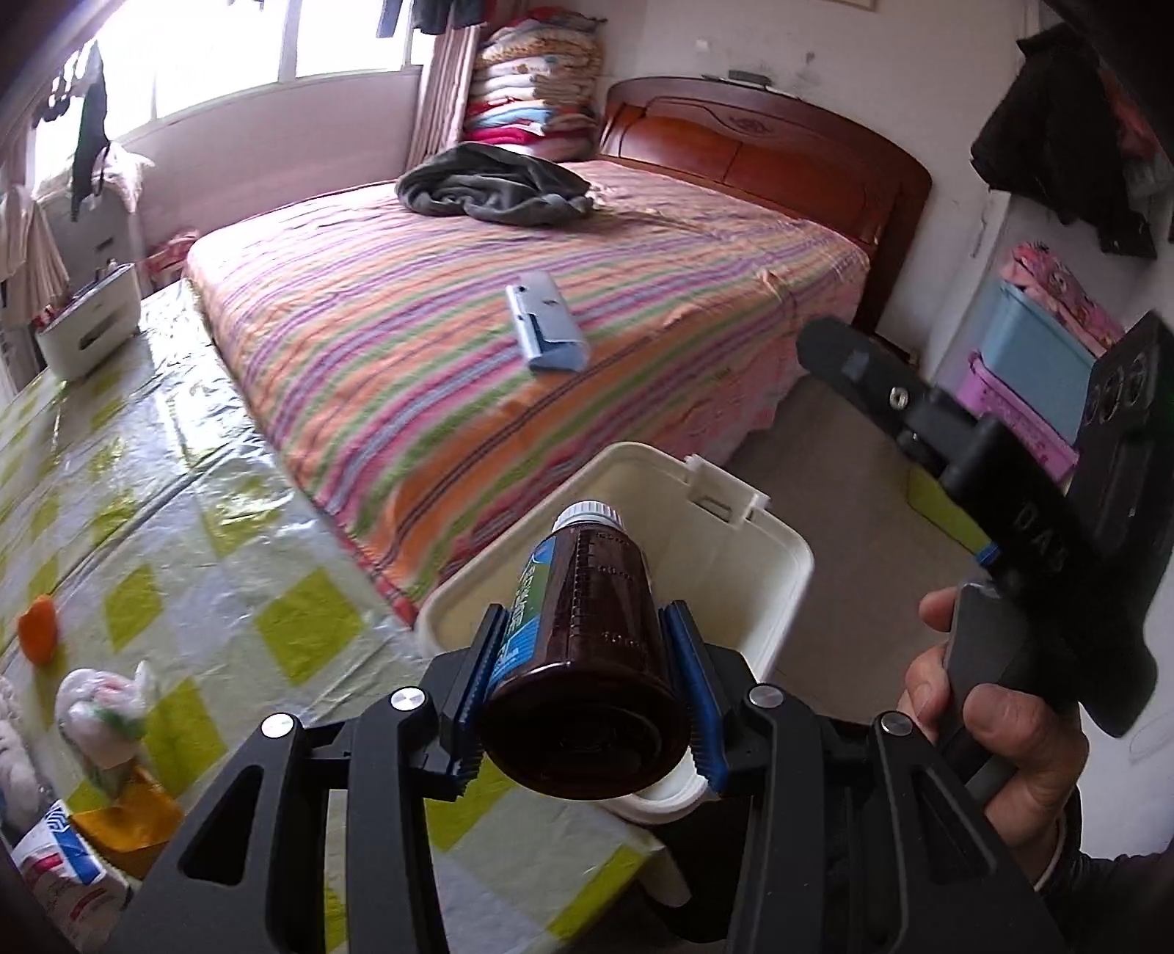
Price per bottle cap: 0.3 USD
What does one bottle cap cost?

One bottle cap costs 0.3 USD.

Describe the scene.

A gripper holds a dark brown bottle with a white cap above an open, cream-coloured bin in a bedroom. Behind it is a bed with a colourful striped cover and a wooden headboard, with folded bedding stacked near the window. On the left is a surface covered with a shiny checkered cloth, and a hand is visible on the right.

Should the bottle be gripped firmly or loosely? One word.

Firmly

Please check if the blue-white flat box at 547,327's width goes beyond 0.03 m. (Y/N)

Y

